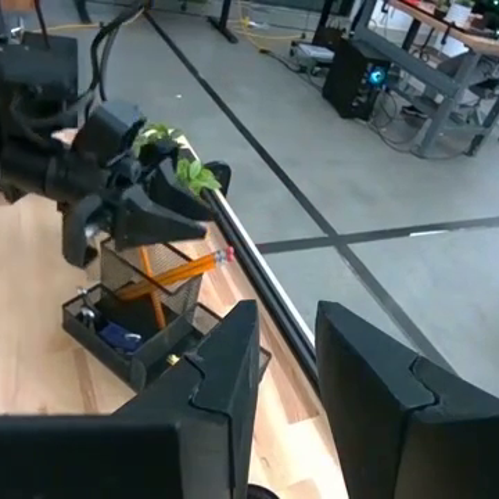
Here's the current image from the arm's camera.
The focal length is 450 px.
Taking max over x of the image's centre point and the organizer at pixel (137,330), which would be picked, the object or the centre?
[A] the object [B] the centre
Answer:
[B]
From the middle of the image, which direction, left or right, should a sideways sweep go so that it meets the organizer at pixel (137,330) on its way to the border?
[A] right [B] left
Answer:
[B]
